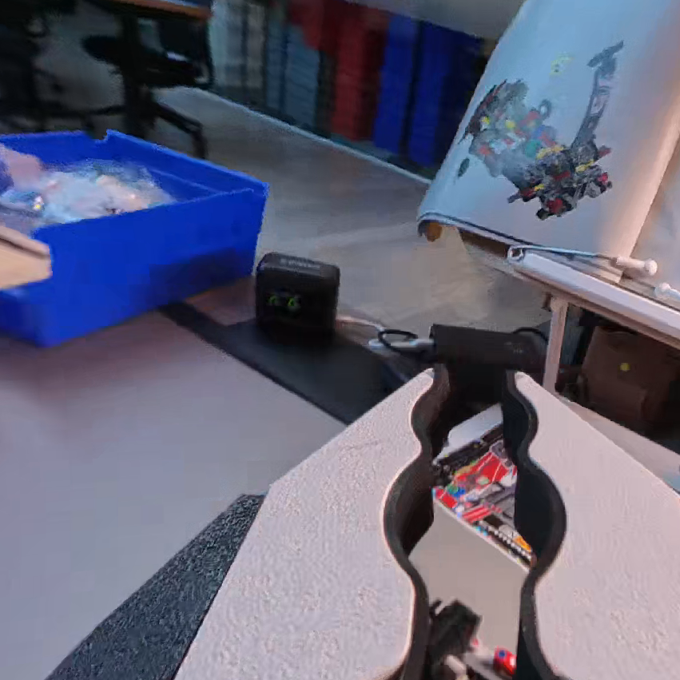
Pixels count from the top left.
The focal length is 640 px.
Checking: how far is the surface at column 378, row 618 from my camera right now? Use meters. approximately 0.073 meters
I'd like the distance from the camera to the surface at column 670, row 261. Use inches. approximately 15.4 inches
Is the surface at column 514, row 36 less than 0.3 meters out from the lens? no
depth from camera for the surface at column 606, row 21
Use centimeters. approximately 41.9 centimeters
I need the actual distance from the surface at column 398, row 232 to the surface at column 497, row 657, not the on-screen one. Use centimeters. approximately 325.2 centimeters
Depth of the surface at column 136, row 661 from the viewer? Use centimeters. approximately 7.3 centimeters
